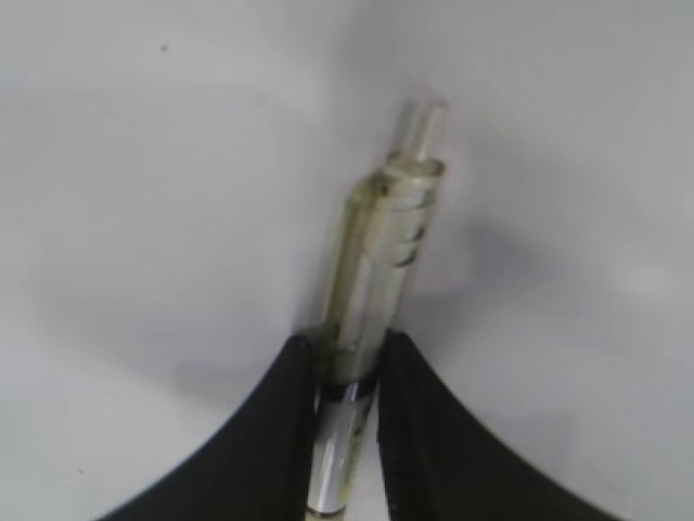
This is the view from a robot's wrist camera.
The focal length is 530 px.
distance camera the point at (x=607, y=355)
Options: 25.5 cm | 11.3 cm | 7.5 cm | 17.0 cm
11.3 cm
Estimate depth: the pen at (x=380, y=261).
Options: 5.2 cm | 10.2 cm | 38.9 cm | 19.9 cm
10.2 cm
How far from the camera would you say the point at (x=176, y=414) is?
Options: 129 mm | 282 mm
129 mm
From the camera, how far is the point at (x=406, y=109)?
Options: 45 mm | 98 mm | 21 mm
98 mm
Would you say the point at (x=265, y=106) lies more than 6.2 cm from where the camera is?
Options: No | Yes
Yes
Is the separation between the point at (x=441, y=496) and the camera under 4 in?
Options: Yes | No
Yes
